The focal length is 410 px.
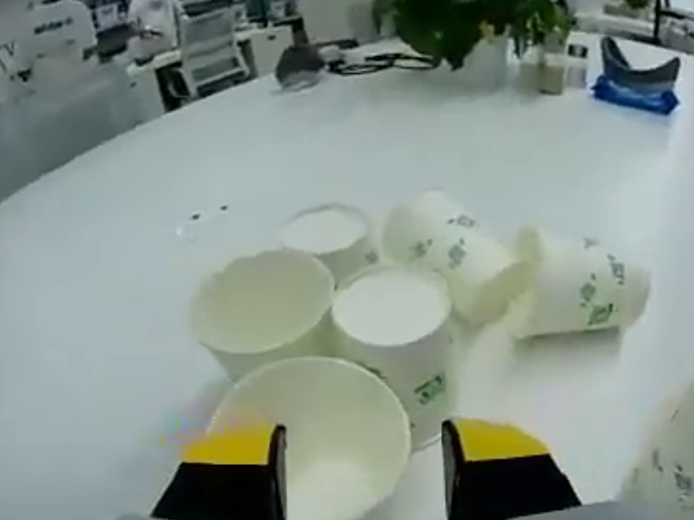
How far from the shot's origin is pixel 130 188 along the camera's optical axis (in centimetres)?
54.9

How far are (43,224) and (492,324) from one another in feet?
2.115

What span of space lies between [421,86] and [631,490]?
0.769 metres

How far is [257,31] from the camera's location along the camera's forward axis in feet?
9.265

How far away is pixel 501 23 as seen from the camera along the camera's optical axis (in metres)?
0.616

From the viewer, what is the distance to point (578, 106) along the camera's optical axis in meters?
0.592

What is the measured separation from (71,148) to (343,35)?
1.014 meters

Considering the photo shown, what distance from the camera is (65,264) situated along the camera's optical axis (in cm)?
40.5

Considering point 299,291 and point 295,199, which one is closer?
point 299,291

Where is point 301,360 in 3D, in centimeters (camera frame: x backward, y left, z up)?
(-15.8, 1.8, -4.0)

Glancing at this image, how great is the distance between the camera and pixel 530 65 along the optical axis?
675mm

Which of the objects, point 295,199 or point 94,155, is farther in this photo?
point 94,155

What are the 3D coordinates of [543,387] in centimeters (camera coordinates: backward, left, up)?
(-21.8, -11.9, -7.9)

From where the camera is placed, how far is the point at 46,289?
0.371 m

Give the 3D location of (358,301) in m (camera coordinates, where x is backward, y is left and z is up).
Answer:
(-0.183, -0.005, -0.019)

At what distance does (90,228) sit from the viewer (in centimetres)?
46.8

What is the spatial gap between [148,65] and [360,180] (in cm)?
271.0

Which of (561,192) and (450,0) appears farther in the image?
(450,0)

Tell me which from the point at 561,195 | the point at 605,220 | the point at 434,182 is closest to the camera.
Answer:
the point at 605,220

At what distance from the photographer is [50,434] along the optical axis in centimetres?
22.3

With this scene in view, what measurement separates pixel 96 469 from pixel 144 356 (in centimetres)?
10.1

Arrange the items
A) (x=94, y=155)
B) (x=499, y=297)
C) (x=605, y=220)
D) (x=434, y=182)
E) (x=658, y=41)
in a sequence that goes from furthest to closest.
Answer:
1. (x=658, y=41)
2. (x=94, y=155)
3. (x=434, y=182)
4. (x=605, y=220)
5. (x=499, y=297)

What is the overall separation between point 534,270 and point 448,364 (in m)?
0.080
